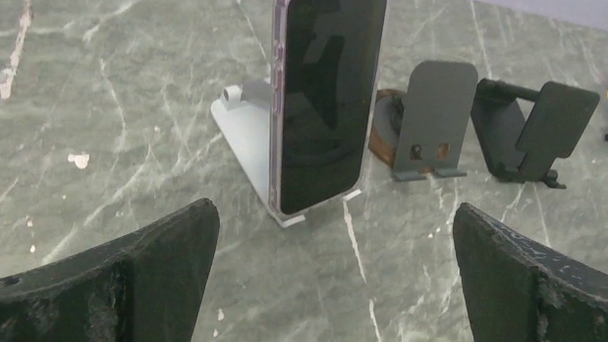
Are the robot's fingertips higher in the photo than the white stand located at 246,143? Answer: no
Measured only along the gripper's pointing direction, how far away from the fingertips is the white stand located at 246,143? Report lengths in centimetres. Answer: 13.1 centimetres
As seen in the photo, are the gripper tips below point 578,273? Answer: no
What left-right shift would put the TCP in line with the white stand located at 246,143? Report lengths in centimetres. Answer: left by 7.5 centimetres
